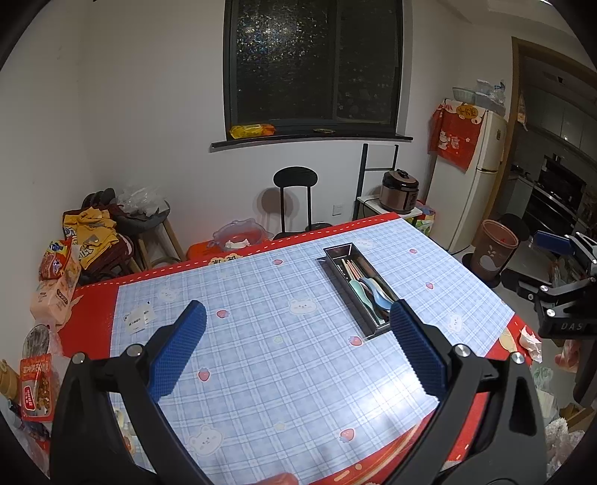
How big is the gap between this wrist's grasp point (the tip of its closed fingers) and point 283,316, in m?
0.406

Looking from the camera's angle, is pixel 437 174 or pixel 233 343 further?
pixel 437 174

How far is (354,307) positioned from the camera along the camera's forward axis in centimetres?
53.3

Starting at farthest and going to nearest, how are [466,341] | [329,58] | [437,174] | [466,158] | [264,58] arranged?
[437,174] > [466,158] > [329,58] > [264,58] > [466,341]

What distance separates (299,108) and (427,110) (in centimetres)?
118.9

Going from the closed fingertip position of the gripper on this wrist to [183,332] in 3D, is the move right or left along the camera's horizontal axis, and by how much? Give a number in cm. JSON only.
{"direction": "left", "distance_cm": 5.2}

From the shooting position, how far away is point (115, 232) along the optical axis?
0.731 m

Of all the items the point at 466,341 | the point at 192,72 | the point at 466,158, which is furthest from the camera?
the point at 466,158

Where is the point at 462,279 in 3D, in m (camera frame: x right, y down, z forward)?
(0.526, 0.128, 0.594)

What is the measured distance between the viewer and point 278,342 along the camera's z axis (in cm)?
45.1

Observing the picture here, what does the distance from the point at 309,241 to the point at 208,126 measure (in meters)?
0.873

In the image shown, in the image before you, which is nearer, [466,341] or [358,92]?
[466,341]

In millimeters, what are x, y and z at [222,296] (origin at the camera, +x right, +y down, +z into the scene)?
(-193, 145, 548)

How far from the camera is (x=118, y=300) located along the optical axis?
490 millimetres

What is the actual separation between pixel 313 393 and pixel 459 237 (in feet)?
6.569

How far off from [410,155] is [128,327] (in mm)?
2213

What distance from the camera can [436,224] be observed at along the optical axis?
1950 mm

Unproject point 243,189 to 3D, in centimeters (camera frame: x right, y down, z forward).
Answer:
(-33.5, -30.8, 136.1)

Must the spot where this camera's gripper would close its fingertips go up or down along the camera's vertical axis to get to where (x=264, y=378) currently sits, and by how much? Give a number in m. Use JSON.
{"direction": "down", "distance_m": 0.232}

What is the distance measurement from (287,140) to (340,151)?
40.6 cm

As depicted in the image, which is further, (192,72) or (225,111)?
(225,111)

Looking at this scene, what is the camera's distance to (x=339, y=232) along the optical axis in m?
0.797

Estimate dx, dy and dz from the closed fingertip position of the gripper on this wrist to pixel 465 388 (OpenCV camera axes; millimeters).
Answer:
(53, 12, -84)

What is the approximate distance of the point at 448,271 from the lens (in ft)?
2.061

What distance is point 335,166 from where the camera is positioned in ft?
5.104

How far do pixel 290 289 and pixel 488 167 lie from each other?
1.960m

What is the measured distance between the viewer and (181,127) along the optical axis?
3.314ft
